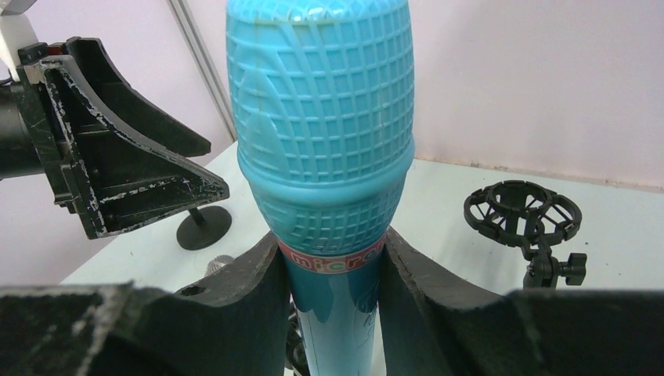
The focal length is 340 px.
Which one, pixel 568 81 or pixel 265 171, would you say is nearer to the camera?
pixel 265 171

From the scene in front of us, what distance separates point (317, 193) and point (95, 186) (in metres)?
0.175

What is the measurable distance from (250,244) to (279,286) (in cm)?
53.2

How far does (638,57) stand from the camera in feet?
1.455

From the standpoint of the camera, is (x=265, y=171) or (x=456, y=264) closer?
(x=265, y=171)

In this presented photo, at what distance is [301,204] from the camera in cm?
7.4

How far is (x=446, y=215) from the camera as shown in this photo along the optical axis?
0.564 meters

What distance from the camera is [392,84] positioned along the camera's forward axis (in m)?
0.066

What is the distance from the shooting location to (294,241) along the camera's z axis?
8.9 cm

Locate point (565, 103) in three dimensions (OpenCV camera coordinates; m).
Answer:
(0.360, -0.135, 0.520)

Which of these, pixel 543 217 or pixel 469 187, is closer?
pixel 543 217

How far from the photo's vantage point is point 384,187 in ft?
0.252

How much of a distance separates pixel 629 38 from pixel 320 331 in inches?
21.97

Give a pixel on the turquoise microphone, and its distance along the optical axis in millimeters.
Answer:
[321, 117], 63 millimeters

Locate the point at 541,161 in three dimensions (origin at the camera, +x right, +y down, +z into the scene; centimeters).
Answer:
(37.0, -5.0, 59.8)

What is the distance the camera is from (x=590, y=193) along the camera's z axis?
1.741ft

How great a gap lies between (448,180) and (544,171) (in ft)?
0.558

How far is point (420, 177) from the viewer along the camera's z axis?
2.144 ft
